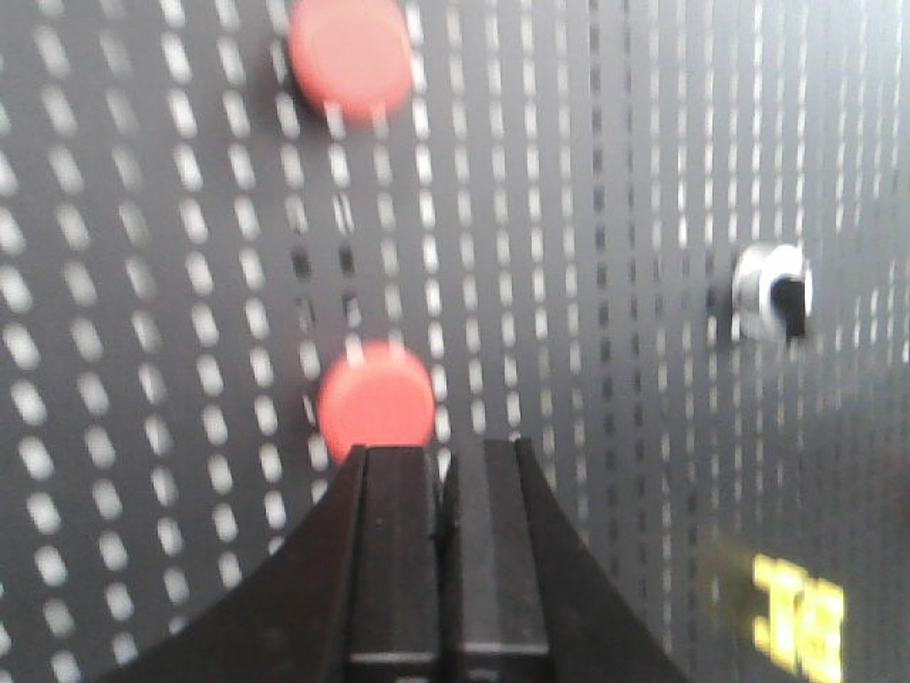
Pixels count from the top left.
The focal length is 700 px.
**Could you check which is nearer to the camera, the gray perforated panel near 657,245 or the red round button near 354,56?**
red round button

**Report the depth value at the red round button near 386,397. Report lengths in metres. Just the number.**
0.23

